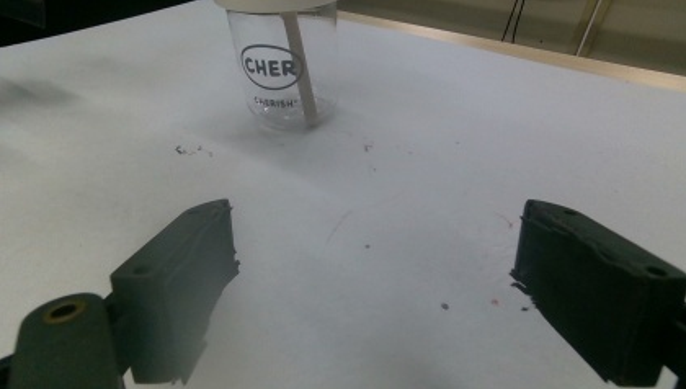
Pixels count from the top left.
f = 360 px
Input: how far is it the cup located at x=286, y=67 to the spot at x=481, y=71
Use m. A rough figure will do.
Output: About 0.20 m.
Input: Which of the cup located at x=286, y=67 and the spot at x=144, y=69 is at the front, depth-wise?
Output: Looks like the cup located at x=286, y=67.
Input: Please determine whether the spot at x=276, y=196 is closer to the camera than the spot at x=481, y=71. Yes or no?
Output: yes
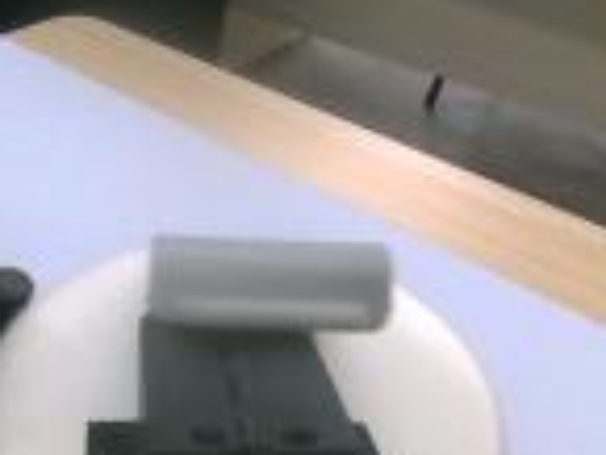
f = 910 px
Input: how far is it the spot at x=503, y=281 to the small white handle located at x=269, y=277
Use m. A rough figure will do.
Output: About 0.27 m.
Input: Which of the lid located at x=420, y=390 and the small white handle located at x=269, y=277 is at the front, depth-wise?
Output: Looks like the small white handle.
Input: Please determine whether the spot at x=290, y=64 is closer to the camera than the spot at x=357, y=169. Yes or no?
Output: no
